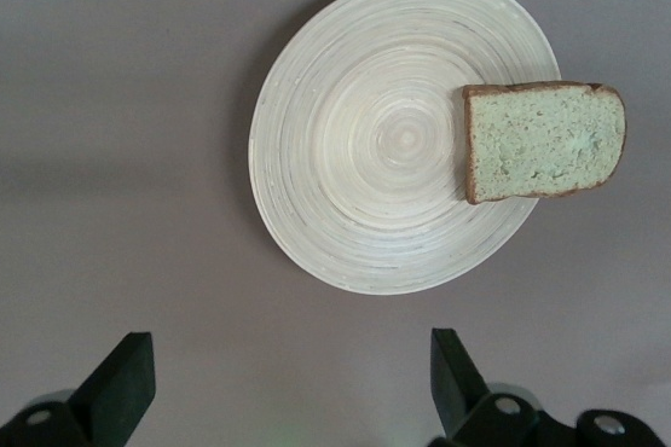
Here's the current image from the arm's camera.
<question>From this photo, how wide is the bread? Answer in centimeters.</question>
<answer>~14.6 cm.</answer>
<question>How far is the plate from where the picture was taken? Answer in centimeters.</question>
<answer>~43.9 cm.</answer>
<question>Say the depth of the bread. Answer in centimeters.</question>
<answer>~43.8 cm.</answer>
